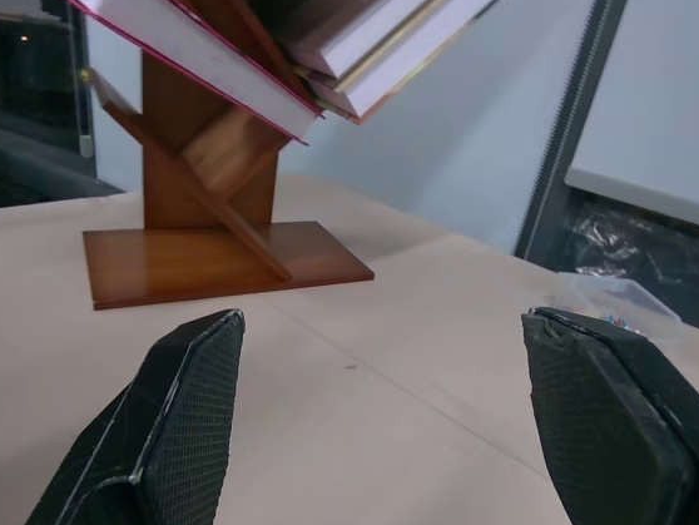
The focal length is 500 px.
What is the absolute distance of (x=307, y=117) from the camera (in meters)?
0.481

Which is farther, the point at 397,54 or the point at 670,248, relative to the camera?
the point at 670,248

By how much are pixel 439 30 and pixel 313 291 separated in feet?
0.909

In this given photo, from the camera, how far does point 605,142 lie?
2.699 feet

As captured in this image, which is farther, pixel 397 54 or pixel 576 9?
pixel 576 9

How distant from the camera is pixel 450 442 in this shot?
35.3 cm

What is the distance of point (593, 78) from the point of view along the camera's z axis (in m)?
0.802

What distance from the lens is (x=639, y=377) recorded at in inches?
2.74

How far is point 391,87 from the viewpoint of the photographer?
0.428m

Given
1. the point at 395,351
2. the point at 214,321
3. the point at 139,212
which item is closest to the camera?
the point at 214,321

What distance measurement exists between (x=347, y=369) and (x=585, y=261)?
75.6 cm

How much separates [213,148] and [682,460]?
52.9 centimetres

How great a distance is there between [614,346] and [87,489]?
7.6cm

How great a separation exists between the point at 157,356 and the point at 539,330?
7.0cm

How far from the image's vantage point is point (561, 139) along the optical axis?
32.77 inches

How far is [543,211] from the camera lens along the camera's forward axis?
34.29 inches

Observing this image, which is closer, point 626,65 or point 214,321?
point 214,321

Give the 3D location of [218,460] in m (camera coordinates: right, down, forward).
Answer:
(-0.023, 0.034, 0.084)

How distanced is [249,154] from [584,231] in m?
0.738

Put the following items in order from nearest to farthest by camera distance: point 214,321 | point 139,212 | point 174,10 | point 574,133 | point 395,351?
point 214,321 < point 174,10 < point 395,351 < point 139,212 < point 574,133

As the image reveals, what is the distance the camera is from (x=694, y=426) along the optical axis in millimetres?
62

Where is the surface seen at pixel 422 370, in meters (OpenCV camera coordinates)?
(0.063, 0.094, 0.430)

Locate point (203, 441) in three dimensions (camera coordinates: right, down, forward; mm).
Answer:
(-23, 28, 76)
